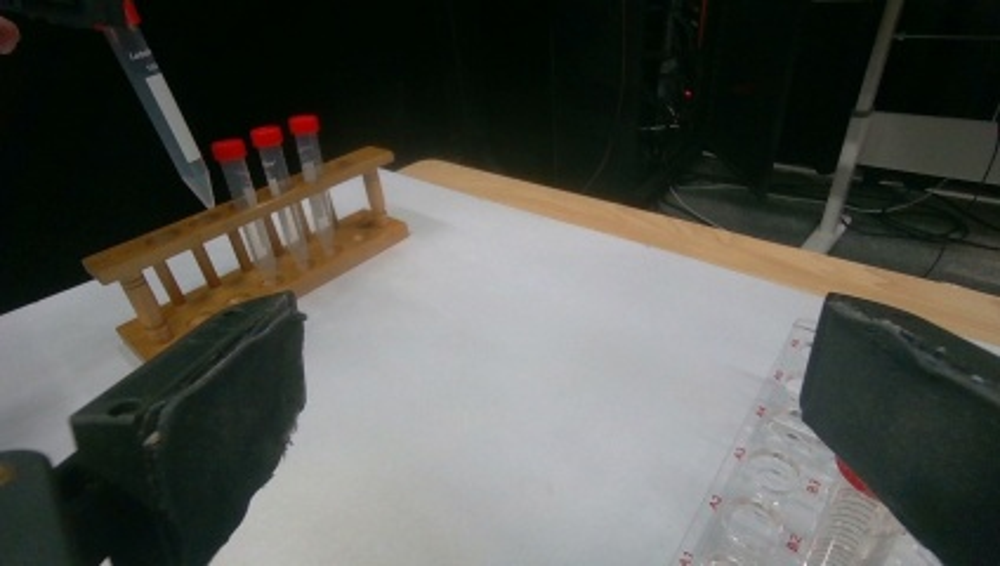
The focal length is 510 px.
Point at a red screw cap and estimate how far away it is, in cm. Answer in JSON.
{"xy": [303, 123], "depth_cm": 39.5}
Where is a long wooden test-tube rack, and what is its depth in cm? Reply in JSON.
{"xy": [369, 229], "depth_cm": 48.6}
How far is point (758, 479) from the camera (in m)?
0.18
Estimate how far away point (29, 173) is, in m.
0.83
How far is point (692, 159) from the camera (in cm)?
203.3
